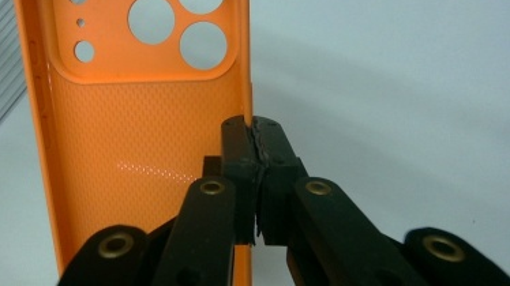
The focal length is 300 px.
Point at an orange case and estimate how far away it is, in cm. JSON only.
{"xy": [130, 109], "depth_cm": 9.3}
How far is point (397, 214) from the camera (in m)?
0.177
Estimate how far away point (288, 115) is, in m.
0.207
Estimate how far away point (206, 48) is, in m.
0.233
